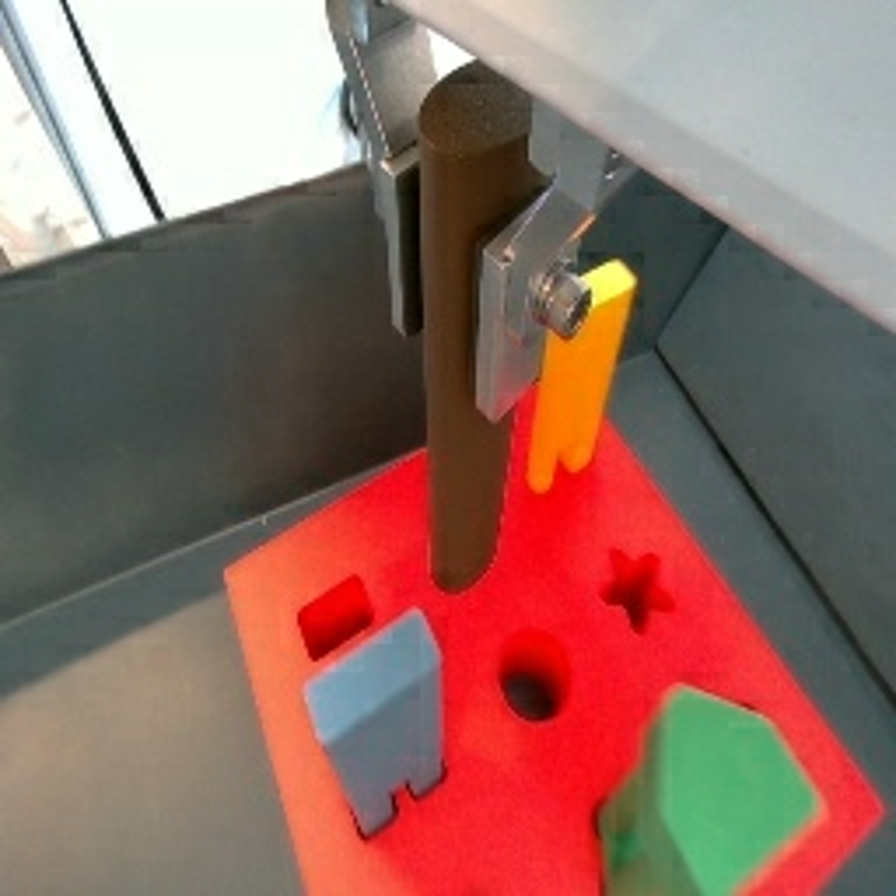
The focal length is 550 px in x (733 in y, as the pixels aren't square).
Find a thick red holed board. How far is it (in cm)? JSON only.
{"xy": [516, 803], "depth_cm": 23.7}
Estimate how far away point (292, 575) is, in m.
0.29
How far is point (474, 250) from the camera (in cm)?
13.0
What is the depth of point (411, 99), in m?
0.13
